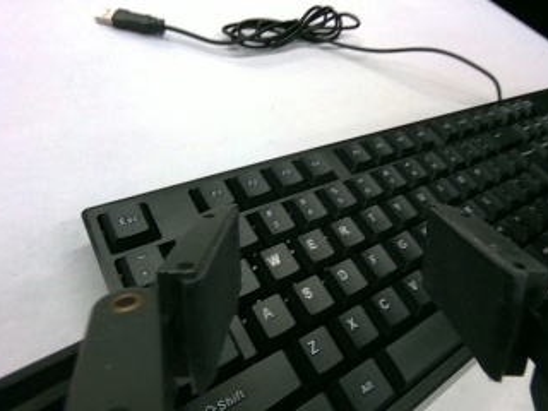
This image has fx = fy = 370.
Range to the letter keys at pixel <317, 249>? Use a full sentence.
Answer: Looking through the camera, the letter keys at pixel <317, 249> are about 16.2 centimetres away.
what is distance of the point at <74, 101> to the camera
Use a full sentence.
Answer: The camera sees the point at <74, 101> at a depth of 21.9 centimetres.
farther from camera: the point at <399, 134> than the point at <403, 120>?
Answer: no
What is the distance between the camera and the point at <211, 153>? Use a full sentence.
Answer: Looking through the camera, the point at <211, 153> is about 21.6 centimetres away.
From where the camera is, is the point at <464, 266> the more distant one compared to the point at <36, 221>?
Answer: no
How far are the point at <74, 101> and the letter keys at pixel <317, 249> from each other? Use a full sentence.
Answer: The point at <74, 101> and the letter keys at pixel <317, 249> are 16.3 centimetres apart.
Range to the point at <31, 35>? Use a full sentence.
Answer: The distance from the camera to the point at <31, 35> comes out to 24.9 centimetres.
